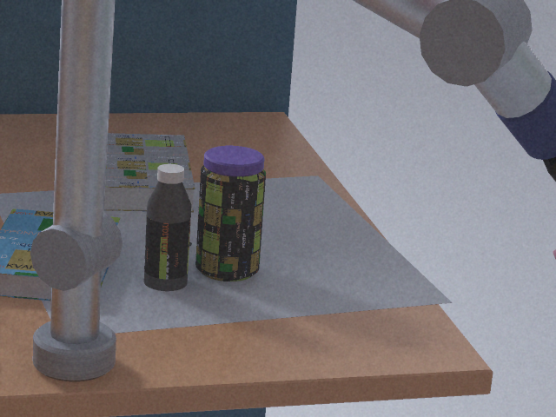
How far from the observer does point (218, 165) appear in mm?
1705

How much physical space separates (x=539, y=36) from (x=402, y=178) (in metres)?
1.962

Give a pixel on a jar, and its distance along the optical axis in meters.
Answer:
(230, 213), 1.718 meters

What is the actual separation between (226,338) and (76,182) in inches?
11.00

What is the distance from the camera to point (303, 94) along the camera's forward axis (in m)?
5.094

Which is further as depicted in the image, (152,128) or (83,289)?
(152,128)

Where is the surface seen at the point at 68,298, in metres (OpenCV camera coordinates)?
(-0.207, 0.089, 1.482)

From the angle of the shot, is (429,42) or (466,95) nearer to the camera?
(429,42)

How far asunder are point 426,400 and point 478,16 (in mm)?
2123

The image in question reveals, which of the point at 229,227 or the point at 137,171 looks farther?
the point at 137,171

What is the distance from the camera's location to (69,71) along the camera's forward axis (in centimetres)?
139.9

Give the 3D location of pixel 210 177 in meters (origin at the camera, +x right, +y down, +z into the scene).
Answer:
(-0.077, -0.035, 1.713)

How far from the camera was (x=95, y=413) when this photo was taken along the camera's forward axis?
1492 mm

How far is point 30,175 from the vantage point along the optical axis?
2.041 metres

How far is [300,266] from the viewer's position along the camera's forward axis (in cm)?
181.3

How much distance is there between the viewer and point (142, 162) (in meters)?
2.023

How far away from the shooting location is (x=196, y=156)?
7.082 ft

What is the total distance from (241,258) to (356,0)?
25.36 inches
